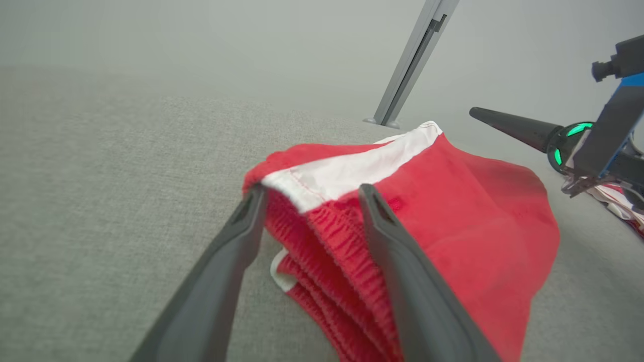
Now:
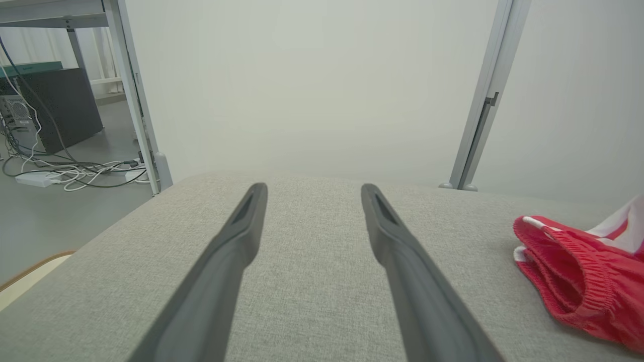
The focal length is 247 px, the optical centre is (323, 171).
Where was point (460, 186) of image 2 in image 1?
[383, 122]
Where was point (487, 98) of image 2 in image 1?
[432, 21]
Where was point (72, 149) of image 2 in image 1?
out of view
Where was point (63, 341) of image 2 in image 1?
out of view
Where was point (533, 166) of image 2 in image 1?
[455, 110]
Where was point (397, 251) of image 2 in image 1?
on the gripper
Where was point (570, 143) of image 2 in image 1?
[495, 91]
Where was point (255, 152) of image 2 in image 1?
[121, 45]
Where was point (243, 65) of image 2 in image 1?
out of view
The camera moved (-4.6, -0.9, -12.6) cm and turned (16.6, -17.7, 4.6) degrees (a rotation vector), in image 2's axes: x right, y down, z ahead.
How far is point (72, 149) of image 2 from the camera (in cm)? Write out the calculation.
In image 1: out of view, so can't triangulate
Estimated depth ≈ 157.5 cm
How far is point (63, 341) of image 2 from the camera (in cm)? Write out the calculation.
In image 1: out of view, so can't triangulate
Estimated depth ≈ 18.5 cm
